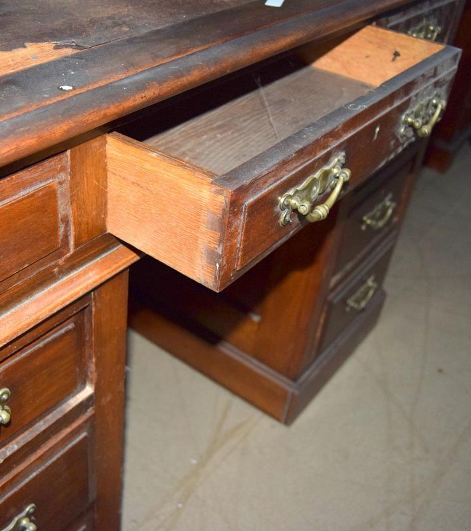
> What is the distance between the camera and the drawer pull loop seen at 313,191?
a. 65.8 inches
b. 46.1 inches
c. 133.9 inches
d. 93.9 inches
b
